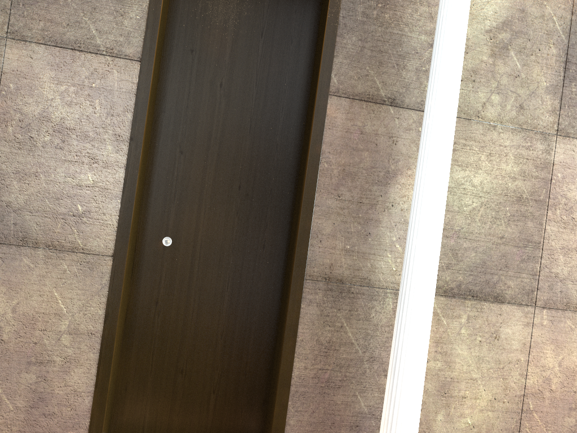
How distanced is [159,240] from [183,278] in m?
0.25

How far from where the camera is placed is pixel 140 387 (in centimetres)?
279

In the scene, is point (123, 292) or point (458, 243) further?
point (458, 243)

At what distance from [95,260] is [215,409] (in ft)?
3.57

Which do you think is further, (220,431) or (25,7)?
(220,431)

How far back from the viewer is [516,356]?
9.43ft

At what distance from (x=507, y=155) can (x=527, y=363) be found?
3.95ft

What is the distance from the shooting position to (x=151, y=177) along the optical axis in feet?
9.14

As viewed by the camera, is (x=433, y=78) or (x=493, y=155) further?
(x=493, y=155)

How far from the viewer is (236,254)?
9.39 ft

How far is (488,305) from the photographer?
2.85 m

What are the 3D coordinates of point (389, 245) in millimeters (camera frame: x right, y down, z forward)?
(554, 160, 2754)

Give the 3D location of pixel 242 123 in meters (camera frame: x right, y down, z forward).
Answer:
(-0.26, -0.53, 2.86)

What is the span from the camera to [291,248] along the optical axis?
9.31 ft

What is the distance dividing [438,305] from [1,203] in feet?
7.69

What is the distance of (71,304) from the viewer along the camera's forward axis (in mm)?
2504

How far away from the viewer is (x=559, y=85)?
2906 millimetres

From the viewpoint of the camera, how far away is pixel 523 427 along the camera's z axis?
2.88 m

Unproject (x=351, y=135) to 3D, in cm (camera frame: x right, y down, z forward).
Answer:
(34, -44, 272)

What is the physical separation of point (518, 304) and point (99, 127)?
2.50 m

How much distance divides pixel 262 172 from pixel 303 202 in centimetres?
35
